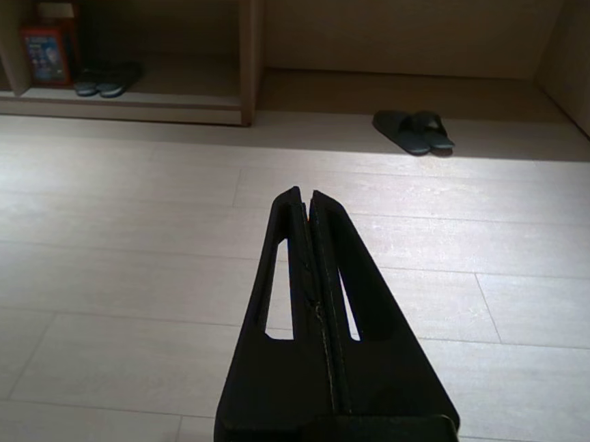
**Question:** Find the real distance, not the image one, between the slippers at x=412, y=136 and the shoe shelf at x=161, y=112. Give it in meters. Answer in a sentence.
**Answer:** The real-world distance between the slippers at x=412, y=136 and the shoe shelf at x=161, y=112 is approximately 0.86m.

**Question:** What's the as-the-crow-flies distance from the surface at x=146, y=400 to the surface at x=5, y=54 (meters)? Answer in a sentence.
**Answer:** The straight-line distance between the surface at x=146, y=400 and the surface at x=5, y=54 is 1.28m.

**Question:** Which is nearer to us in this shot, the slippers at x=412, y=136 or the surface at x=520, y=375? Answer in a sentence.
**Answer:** In the depth comparison of the slippers at x=412, y=136 and the surface at x=520, y=375, the closer one is the surface at x=520, y=375.

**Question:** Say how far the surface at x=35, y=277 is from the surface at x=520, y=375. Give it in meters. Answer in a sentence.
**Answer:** The 3D distance between the surface at x=35, y=277 and the surface at x=520, y=375 comes to 1.04m.

